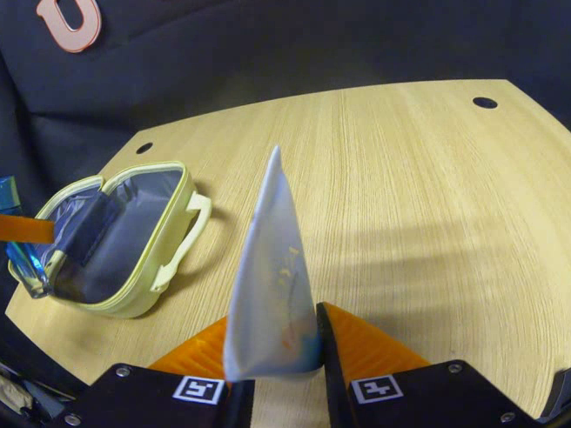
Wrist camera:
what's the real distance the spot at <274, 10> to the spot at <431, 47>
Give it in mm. Around 343 mm.
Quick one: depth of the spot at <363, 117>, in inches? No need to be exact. Its depth is about 19 in.
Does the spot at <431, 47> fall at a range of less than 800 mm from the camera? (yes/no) yes
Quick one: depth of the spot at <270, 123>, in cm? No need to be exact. 56 cm.
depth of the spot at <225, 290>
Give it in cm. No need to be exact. Its depth is about 31 cm.
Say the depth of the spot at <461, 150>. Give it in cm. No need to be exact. Roughly 35 cm.
